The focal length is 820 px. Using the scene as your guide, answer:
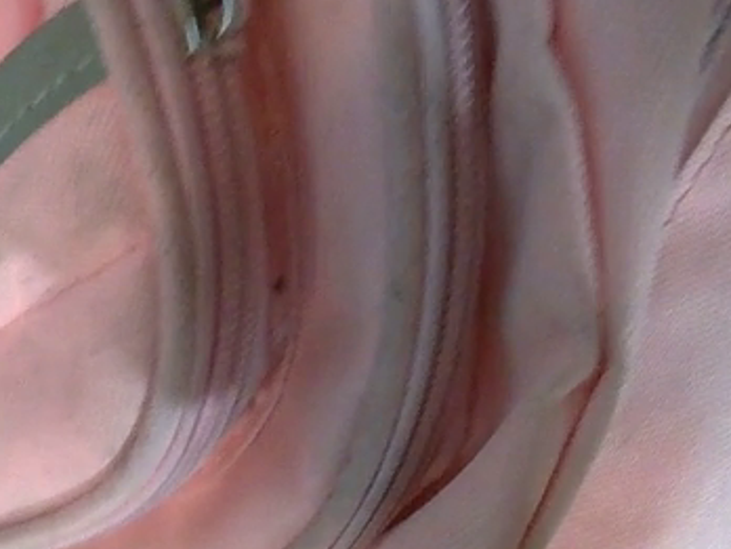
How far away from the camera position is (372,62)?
0.11 m

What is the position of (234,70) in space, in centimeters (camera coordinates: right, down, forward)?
(-1.8, -2.8, 11.3)

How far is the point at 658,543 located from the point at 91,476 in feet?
0.30

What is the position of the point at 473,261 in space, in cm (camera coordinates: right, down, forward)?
(1.5, -0.2, 11.5)

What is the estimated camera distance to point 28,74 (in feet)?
0.39

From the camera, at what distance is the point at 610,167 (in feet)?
0.34

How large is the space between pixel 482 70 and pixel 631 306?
0.04 meters

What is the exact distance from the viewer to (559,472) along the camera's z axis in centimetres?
10.7

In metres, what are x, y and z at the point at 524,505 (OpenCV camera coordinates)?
(0.021, 0.030, 0.107)

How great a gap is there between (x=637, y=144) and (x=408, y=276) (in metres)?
0.03

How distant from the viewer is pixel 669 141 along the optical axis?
105 millimetres

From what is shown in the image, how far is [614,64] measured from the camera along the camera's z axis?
10.4 centimetres

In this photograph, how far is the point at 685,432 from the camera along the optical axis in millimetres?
128

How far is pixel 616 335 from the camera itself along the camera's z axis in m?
0.10

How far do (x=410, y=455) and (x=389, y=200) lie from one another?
0.04 m

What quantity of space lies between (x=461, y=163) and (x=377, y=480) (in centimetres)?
4.7

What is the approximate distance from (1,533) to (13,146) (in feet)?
0.24

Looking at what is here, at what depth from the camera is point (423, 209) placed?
112 millimetres
